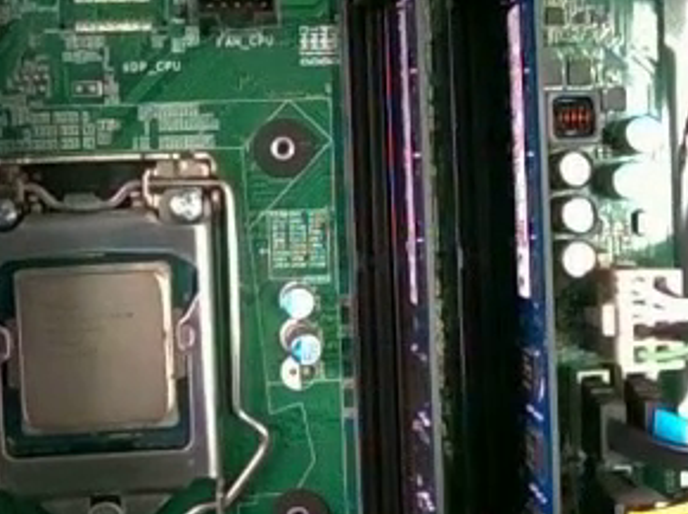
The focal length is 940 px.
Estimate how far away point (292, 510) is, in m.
0.190
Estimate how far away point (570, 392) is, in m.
0.191
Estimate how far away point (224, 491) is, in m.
0.187
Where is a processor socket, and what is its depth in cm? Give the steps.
Pixel: (98, 349)
Endpoints: (92, 266), (97, 434)
Size in pixels = sqrt((97 - 92)^2 + (434 - 266)^2) = 168 px
Actual size: about 3.3 cm
Depth = focal length * actual size / size in pixels = 940 * 3.3 / 168 = 18.5 cm
